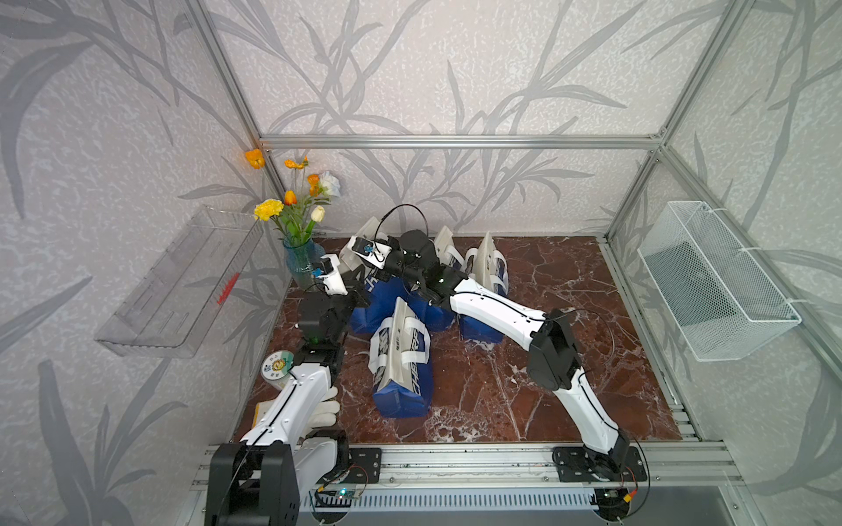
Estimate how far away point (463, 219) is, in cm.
122.7
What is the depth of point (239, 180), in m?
0.903
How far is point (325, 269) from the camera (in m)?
0.663
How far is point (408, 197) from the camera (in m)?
1.145
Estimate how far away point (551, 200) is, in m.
1.162
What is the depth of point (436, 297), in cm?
64.7
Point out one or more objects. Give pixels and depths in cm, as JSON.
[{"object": "red item on shelf", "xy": [232, 281], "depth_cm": 70.1}, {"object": "artificial flower bouquet", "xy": [294, 218], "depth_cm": 95.0}]
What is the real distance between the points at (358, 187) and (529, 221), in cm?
64.2
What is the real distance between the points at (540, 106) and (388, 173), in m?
0.505
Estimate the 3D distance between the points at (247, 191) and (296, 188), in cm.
17.1
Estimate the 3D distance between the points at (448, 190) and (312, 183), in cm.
44.3
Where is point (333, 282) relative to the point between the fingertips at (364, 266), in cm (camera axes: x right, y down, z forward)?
-4.1, 3.2, -10.4
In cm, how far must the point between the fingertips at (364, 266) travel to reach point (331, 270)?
11.8
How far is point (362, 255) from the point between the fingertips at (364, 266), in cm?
13.1
